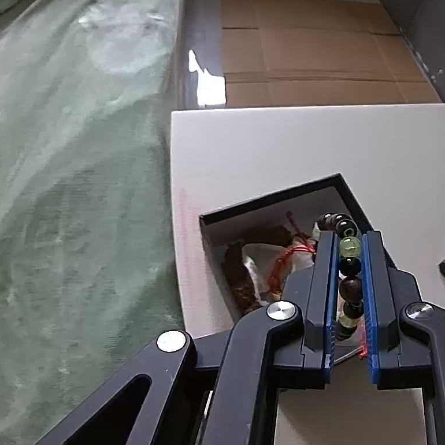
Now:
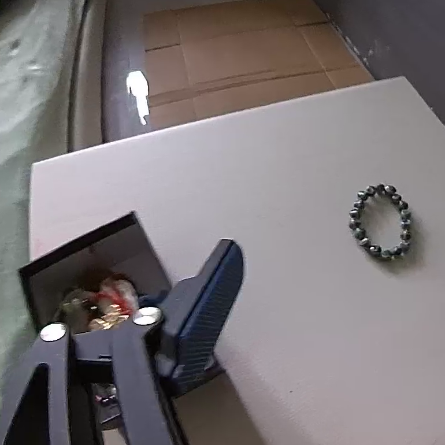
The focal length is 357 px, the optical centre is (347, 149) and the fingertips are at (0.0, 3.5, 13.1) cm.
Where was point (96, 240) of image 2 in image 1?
[291, 197]
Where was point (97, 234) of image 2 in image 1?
[295, 191]
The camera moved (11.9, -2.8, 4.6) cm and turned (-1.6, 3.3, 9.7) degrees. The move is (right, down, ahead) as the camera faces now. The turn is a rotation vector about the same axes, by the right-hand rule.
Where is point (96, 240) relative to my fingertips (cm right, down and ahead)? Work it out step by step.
Same point in image 1: (291, 197)
Lens distortion: too large to triangulate
Depth by eye ≈ 18.6 cm
Right of the camera ≈ -16.4 cm
Down from the camera ≈ 5.9 cm
Offset = (right, down, depth) − fingertips = (-16.4, 5.9, 18.6) − (0.0, 3.5, 13.1) = (-16.4, 2.4, 5.5) cm
Between the fingers? no
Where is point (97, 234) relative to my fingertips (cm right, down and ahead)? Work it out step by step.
Same point in image 1: (295, 191)
Lens distortion: too large to triangulate
Depth by eye ≈ 18.5 cm
Right of the camera ≈ -16.2 cm
Down from the camera ≈ 5.5 cm
Offset = (right, down, depth) − fingertips = (-16.2, 5.5, 18.5) − (0.0, 3.5, 13.1) = (-16.2, 2.0, 5.4) cm
Between the fingers? no
